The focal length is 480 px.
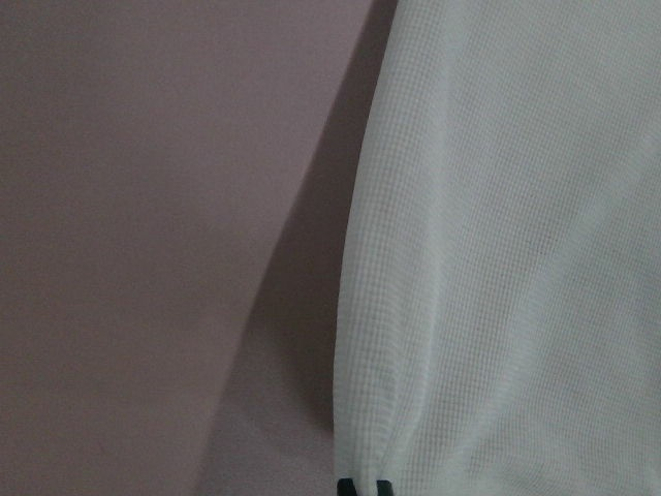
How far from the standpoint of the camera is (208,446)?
182 millimetres

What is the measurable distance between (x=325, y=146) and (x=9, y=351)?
5.36 inches

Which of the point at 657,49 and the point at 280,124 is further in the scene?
the point at 657,49

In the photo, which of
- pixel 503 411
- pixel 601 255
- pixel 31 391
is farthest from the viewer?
pixel 601 255

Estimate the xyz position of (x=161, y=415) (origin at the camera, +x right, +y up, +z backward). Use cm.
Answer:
(-6.3, -6.1, -17.7)

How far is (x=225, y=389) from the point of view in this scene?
0.601 ft

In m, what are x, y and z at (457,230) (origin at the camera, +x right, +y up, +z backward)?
(0.053, 0.008, -0.202)

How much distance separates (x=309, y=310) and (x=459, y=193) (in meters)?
0.08

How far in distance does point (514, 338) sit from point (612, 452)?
8.0 cm

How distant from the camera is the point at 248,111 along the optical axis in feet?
0.61

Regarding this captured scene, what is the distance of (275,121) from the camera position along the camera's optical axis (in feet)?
0.62

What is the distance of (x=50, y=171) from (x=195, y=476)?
0.12 m

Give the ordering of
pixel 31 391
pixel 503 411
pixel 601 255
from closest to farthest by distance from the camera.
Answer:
pixel 31 391, pixel 503 411, pixel 601 255

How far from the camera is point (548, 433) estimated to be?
212 mm

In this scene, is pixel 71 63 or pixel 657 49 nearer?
pixel 71 63

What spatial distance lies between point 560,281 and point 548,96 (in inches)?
3.32

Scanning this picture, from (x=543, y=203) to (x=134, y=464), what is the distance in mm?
199

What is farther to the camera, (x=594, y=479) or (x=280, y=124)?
(x=594, y=479)

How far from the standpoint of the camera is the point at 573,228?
22.0 centimetres

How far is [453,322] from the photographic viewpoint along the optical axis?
197 millimetres

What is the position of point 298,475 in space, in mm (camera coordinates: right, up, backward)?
(-13, -89, -190)

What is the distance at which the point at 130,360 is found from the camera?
0.17 metres

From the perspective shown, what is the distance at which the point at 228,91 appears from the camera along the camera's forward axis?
0.603ft
